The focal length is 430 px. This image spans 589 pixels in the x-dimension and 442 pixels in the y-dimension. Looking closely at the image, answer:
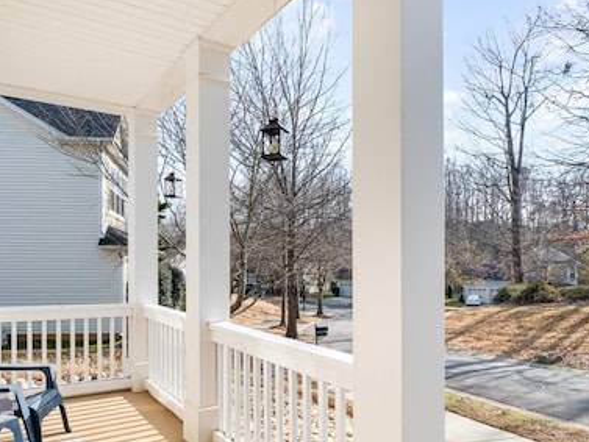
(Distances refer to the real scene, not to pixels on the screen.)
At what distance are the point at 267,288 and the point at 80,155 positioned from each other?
4.99 meters

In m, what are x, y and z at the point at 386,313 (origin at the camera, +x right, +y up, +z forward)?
(0.33, -0.35, 1.62)

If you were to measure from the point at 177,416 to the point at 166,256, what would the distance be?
419cm

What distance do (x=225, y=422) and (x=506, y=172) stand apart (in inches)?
164

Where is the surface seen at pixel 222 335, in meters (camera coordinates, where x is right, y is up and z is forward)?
(-0.51, -0.80, 2.91)

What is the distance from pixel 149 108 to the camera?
441 cm

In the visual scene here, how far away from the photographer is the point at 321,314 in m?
6.40

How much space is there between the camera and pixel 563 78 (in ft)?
14.5

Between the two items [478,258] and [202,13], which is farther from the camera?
[478,258]

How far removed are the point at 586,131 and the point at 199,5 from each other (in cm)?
354

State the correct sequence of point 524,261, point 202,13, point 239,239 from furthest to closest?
point 239,239
point 524,261
point 202,13

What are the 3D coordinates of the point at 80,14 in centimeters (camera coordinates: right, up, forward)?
(-141, 134, 279)

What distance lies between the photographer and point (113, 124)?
8268 millimetres

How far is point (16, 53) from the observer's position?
332cm

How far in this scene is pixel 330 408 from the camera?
4514 millimetres

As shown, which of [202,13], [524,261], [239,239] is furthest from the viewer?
[239,239]

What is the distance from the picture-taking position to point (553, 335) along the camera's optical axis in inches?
171

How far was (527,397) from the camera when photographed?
4302 mm

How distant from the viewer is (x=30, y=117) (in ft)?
29.4

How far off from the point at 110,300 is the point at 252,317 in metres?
4.38

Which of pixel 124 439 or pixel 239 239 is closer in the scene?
pixel 124 439

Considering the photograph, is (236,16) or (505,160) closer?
(236,16)

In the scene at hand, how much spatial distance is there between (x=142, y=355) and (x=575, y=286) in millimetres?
4236
